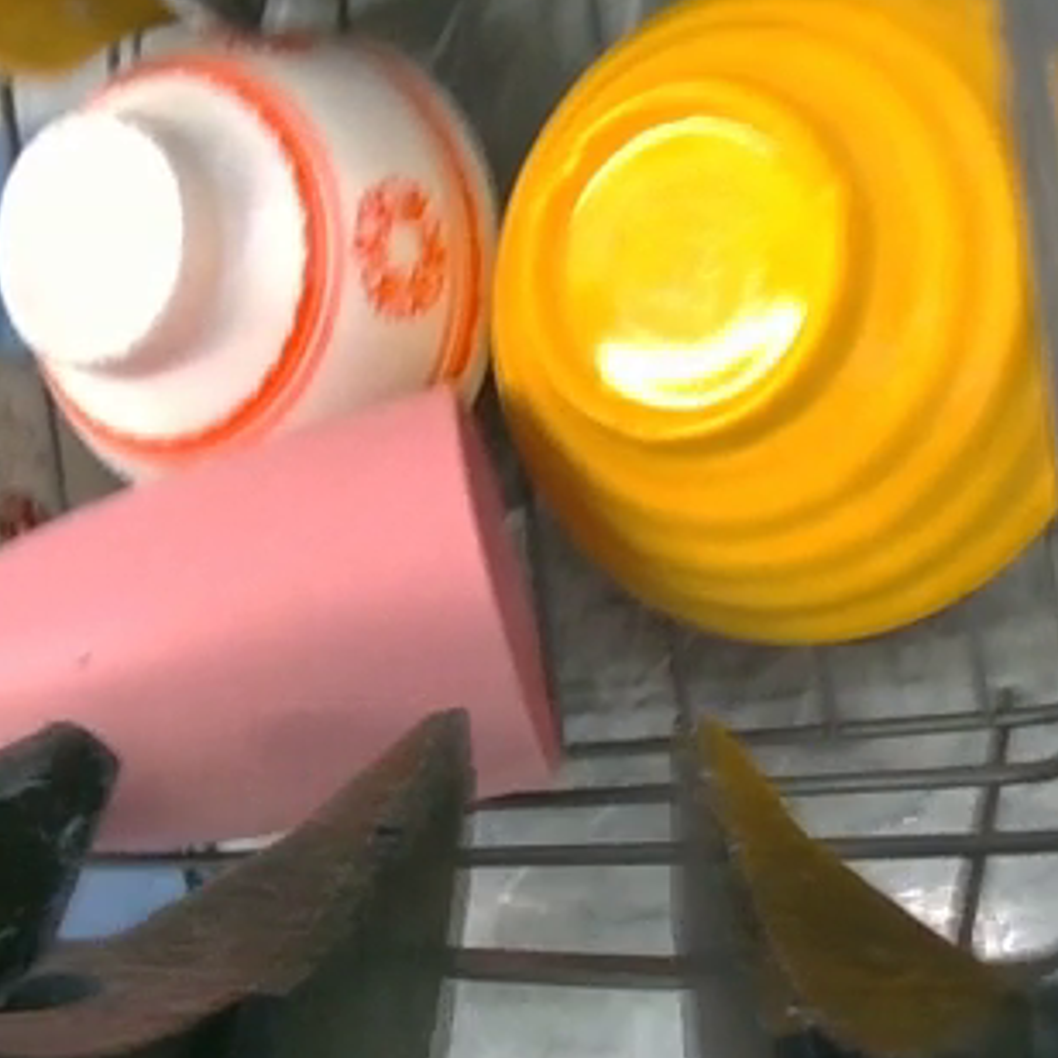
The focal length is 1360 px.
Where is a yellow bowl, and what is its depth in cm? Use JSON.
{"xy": [774, 386], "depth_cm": 20.7}
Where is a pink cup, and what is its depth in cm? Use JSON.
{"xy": [262, 609], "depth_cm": 22.2}
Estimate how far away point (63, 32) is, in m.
0.28
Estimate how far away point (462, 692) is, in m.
0.22
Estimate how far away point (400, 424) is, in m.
0.23
